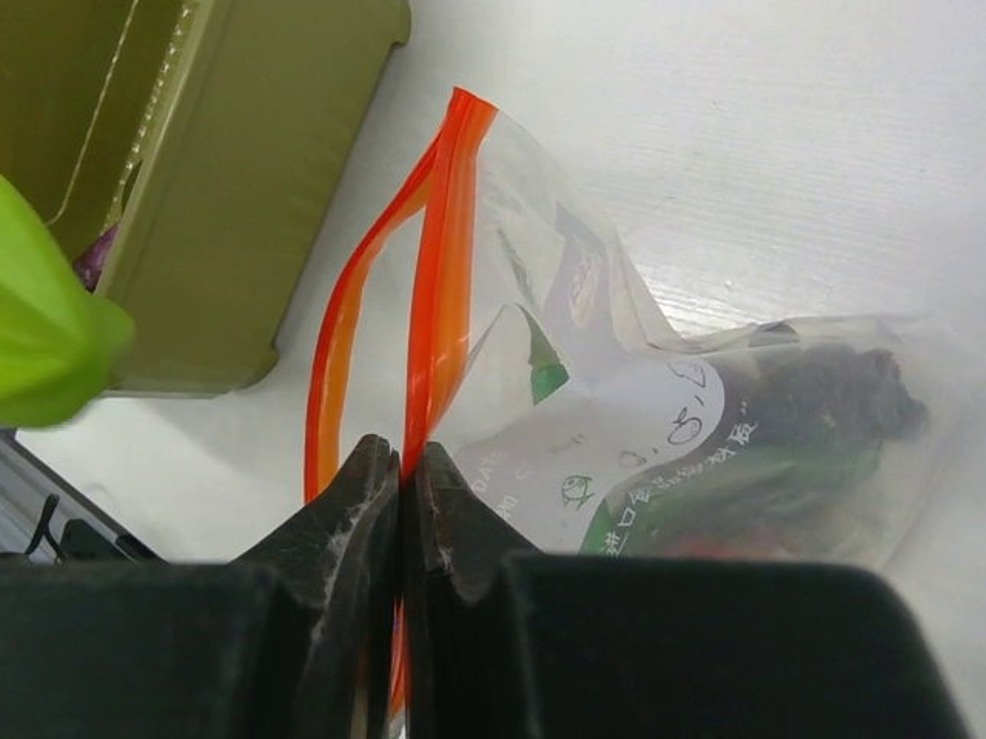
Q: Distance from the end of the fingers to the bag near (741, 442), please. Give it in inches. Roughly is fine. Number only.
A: 8
